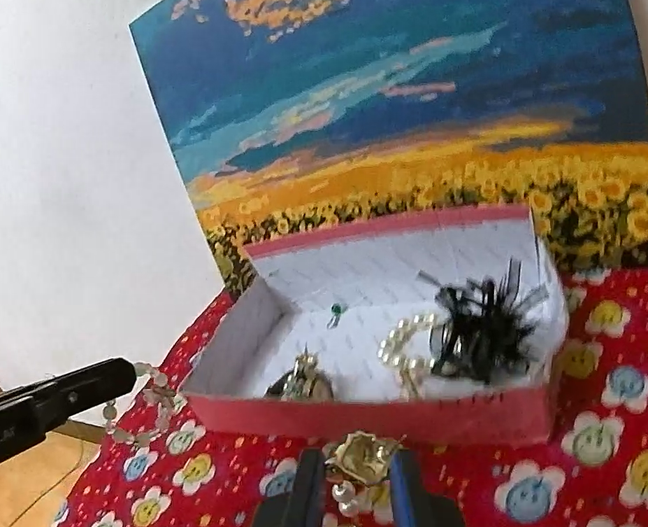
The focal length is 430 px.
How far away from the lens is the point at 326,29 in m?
0.366

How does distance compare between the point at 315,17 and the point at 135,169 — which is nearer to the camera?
the point at 315,17

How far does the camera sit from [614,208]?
322 mm

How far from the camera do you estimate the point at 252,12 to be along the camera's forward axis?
0.383 m

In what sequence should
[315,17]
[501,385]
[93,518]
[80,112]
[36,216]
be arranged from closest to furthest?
1. [501,385]
2. [93,518]
3. [315,17]
4. [80,112]
5. [36,216]

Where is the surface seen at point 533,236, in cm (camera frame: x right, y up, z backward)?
(16.5, 2.8, -31.6)

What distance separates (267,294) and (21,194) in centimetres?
64.2

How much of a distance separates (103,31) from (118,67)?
0.063 m

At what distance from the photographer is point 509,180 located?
35.8 cm

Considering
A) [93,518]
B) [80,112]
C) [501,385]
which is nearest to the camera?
[501,385]

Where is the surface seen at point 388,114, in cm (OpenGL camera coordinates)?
(5.7, 14.0, -38.0)

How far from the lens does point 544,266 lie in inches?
12.22

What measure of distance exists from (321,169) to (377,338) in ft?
0.591

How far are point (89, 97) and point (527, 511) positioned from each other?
69.5 centimetres

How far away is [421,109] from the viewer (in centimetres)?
36.6

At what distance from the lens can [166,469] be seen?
32.1 centimetres

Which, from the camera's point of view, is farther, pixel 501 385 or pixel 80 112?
pixel 80 112

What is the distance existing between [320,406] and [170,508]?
15.7cm

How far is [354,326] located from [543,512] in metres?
0.248

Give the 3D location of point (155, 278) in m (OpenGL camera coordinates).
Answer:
(-0.284, -0.015, -0.686)

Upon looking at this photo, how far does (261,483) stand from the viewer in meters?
0.275

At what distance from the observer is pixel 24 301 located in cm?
94.1
